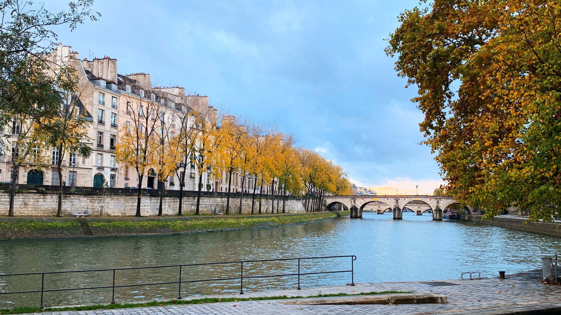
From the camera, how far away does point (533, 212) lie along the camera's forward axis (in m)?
15.4

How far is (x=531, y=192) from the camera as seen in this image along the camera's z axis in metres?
14.2

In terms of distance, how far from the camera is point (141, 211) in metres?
53.1

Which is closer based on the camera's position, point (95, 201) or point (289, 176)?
point (95, 201)

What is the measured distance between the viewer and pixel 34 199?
4359cm

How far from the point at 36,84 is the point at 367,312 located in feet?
40.2

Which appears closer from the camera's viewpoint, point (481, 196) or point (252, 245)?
point (481, 196)

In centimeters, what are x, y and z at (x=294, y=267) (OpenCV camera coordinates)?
(83, 637, 2622)

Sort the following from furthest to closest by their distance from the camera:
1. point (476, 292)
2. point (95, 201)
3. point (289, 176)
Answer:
point (289, 176) → point (95, 201) → point (476, 292)

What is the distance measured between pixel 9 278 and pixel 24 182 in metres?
37.8

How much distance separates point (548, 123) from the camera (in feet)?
42.7

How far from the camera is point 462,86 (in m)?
18.2

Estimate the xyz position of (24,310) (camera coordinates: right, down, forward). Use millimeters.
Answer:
(-6316, 3776, 11234)

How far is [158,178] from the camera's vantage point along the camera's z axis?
49.4 m

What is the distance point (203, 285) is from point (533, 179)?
1400 cm

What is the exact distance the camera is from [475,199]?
17.2m

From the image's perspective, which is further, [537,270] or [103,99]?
[103,99]

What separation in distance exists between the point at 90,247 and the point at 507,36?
3013 centimetres

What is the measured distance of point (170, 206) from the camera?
5725 cm

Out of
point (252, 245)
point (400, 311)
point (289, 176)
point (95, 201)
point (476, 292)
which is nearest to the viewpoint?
point (400, 311)

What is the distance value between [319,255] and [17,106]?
22980mm

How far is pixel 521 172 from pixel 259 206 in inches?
2427

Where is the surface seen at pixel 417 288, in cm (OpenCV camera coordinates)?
(488, 467, 1620)
